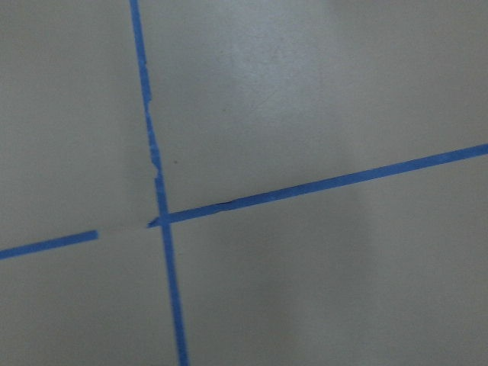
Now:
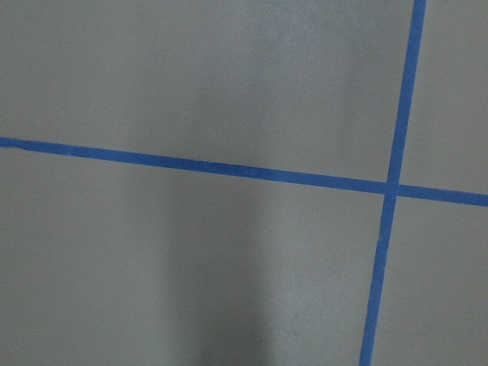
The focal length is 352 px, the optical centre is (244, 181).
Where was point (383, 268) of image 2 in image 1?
out of view
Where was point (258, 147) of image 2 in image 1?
[435, 138]
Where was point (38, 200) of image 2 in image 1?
[250, 254]
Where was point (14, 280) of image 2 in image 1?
[247, 344]
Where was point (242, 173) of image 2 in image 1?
[430, 164]
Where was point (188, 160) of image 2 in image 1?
[378, 169]
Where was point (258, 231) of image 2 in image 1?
[465, 210]
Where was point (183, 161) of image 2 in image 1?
[373, 171]
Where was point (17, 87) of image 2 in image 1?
[204, 160]
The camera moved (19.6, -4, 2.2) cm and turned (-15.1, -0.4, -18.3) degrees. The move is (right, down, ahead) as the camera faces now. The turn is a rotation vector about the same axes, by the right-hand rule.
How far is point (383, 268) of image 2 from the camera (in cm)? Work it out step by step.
Same point in image 1: out of view, so can't triangulate
Estimated depth ~ 30.9 cm
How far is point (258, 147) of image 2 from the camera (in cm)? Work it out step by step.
Same point in image 1: (435, 138)
Lens distortion: small
Without the rotation = (435, 138) rotated by (15.1, 0.4, 18.3) degrees = (466, 108)
Disparity in x = 466 - 258 = 208 px
Pixels from centre = 466 - 244 = 222 px
Depth = (focal length * move right - pixels from centre * move ahead) / disparity = (352 * 19.6 - 222 * 2.2) / 208 = (6899.2 - 488.4) / 208 = 6410.8 / 208 = 30.8 cm
